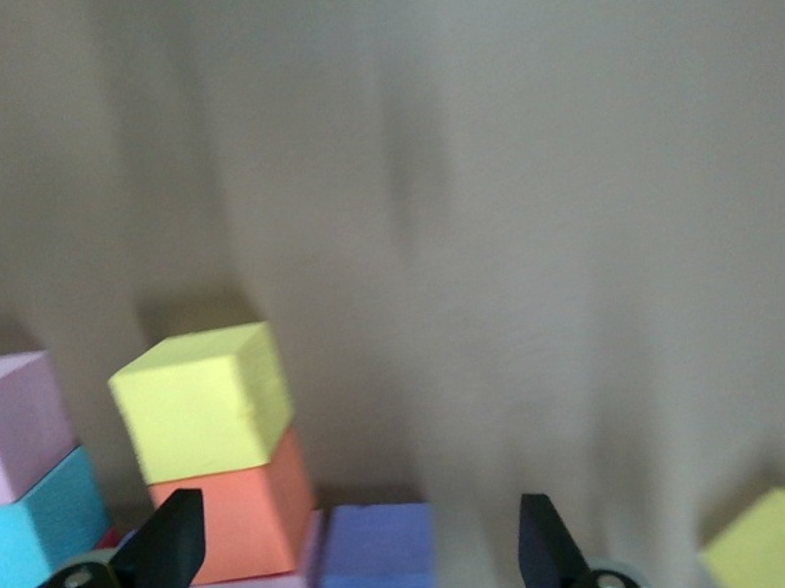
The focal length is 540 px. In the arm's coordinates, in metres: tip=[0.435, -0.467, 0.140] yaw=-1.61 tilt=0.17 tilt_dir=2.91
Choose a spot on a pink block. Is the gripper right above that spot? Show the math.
Pink block: pixel (11, 433)
Spot straight below the gripper: (387, 361)
Error right in the picture ≈ -0.194 m
Error up in the picture ≈ -0.025 m
Picture right, in the arm's axes = (cos(yaw), sin(yaw)) = (cos(-1.61), sin(-1.61)) = (-0.039, -0.999)
Picture up, in the arm's axes = (-sin(yaw), cos(yaw)) = (0.999, -0.039)
Move = error right * picture right + error up * picture up = -0.194 * (-0.039, -0.999) + (-0.025) * (0.999, -0.039) = (-0.017, 0.195) m
Goal = tip + move = (0.435, -0.467) + (-0.017, 0.195) = (0.418, -0.272) m
Length of the move = sqrt((-0.017)^2 + 0.195^2) = 0.196 m
Lined up (within 0.02 m)? 0.196 >= 0.02, so no
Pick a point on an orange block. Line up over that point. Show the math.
Orange block: pixel (258, 506)
Spot straight below the gripper: (387, 361)
Error right in the picture ≈ -0.063 m
Error up in the picture ≈ -0.058 m
Picture right, in the arm's axes = (cos(yaw), sin(yaw)) = (cos(-1.61), sin(-1.61)) = (-0.039, -0.999)
Picture up, in the arm's axes = (-sin(yaw), cos(yaw)) = (0.999, -0.039)
Move = error right * picture right + error up * picture up = -0.063 * (-0.039, -0.999) + (-0.058) * (0.999, -0.039) = (-0.055, 0.065) m
Goal = tip + move = (0.435, -0.467) + (-0.055, 0.065) = (0.380, -0.402) m
Length of the move = sqrt((-0.055)^2 + 0.065^2) = 0.085 m
Lined up before moving (within 0.02 m)? 0.085 >= 0.02, so no
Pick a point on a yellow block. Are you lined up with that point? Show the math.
Yellow block: pixel (203, 401)
Spot straight below the gripper: (387, 361)
Error right in the picture ≈ -0.084 m
Error up in the picture ≈ 0.001 m
Picture right, in the arm's axes = (cos(yaw), sin(yaw)) = (cos(-1.61), sin(-1.61)) = (-0.039, -0.999)
Picture up, in the arm's axes = (-sin(yaw), cos(yaw)) = (0.999, -0.039)
Move = error right * picture right + error up * picture up = -0.084 * (-0.039, -0.999) + 0.001 * (0.999, -0.039) = (0.004, 0.084) m
Goal = tip + move = (0.435, -0.467) + (0.004, 0.084) = (0.439, -0.383) m
Length of the move = sqrt(0.004^2 + 0.084^2) = 0.084 m
Lined up (within 0.02 m)? 0.084 >= 0.02, so no
